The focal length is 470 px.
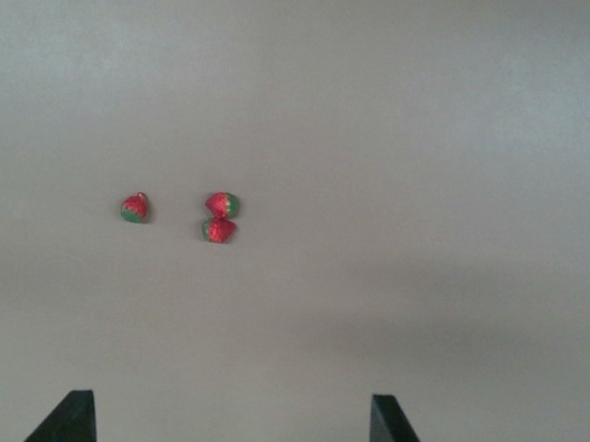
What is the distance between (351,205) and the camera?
0.587 m

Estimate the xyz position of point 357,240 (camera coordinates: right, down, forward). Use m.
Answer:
(0.078, 0.025, 0.595)

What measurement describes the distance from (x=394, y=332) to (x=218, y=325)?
0.758 ft

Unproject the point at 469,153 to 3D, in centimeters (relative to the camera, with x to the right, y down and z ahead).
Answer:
(21.1, -8.1, 58.1)

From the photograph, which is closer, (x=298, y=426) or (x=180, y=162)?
(x=180, y=162)

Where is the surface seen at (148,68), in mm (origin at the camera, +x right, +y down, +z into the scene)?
(-172, -179, 542)

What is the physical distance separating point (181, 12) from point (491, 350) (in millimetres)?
575

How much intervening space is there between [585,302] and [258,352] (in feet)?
1.421

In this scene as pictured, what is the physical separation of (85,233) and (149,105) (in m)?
0.180

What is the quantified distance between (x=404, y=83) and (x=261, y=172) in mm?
198

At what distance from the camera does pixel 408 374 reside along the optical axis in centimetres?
62.6

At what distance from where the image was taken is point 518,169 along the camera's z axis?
58.8 cm

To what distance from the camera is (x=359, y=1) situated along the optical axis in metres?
0.543

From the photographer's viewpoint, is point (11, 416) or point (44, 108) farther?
point (11, 416)

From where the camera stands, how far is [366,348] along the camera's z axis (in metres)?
0.619

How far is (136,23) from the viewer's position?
1.746 feet

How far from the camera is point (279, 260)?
1.951ft

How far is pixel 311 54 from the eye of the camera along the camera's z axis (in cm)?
55.1

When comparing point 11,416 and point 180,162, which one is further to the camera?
point 11,416

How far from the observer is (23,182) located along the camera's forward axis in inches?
21.95

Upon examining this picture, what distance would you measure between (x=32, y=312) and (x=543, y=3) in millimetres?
728
